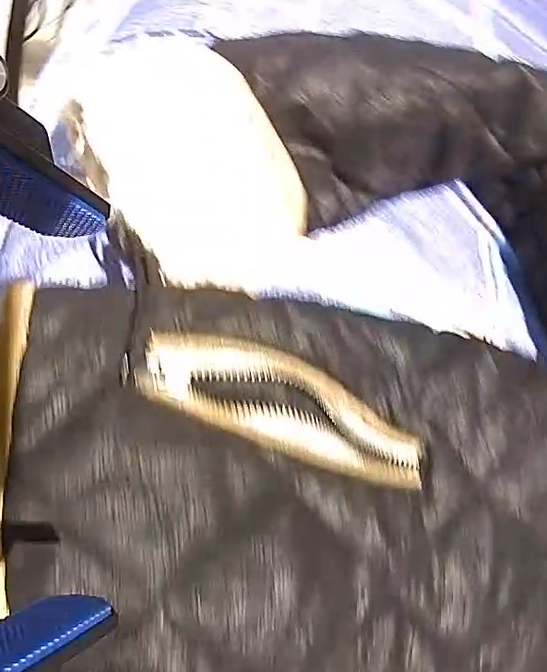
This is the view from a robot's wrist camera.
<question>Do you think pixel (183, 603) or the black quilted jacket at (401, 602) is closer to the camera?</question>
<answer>pixel (183, 603)</answer>
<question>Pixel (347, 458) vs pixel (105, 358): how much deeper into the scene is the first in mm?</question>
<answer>46</answer>
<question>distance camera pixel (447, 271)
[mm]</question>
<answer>348</answer>
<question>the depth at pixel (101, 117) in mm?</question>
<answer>209</answer>
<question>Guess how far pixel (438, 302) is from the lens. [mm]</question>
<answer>338</answer>
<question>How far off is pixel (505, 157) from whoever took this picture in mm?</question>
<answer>274</answer>
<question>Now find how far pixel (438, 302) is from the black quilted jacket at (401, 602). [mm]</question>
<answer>183</answer>
